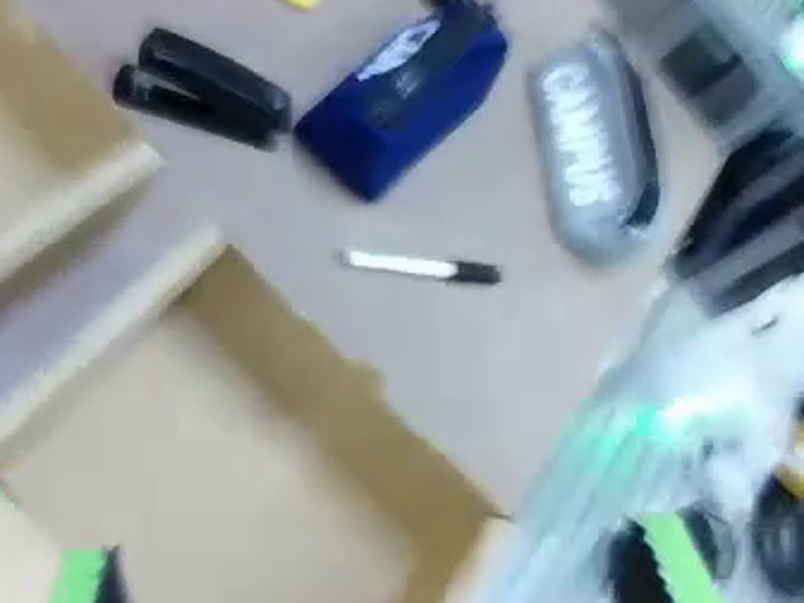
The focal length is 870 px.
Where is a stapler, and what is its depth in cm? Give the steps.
Position in the image: (183, 82)
Edge pixels: (134, 64), (290, 113)
Span in pixels = √((290 − 134)² + (113 − 64)²) = 164 px
Real span ≈ 11.2 cm
Depth = focal length × real span ÷ span in pixels = 870 × 11.2 ÷ 164 = 59.4 cm
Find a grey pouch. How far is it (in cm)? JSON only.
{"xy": [599, 159], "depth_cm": 75.4}
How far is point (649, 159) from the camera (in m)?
0.733
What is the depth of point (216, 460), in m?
0.496
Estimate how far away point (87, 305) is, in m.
0.491
